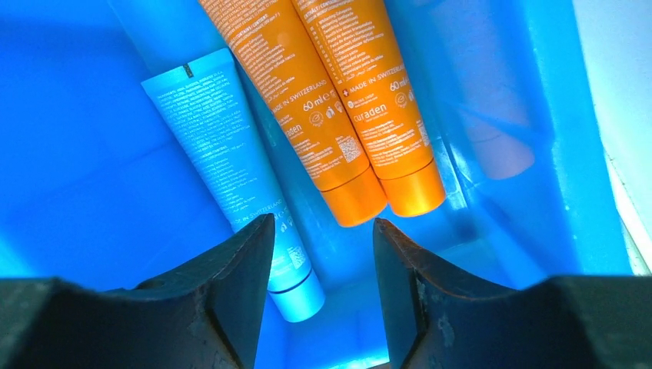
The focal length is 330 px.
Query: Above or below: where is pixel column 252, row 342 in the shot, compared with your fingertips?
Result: Pixel column 252, row 342 appears below the fingertips in the shot.
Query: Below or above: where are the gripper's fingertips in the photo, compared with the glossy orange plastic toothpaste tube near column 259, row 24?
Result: In the photo, the gripper's fingertips are below the glossy orange plastic toothpaste tube near column 259, row 24.
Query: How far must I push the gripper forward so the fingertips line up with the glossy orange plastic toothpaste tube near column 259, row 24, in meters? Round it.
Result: About 0.06 meters.
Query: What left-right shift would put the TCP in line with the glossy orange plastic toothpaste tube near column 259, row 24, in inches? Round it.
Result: It's 1 inch left.
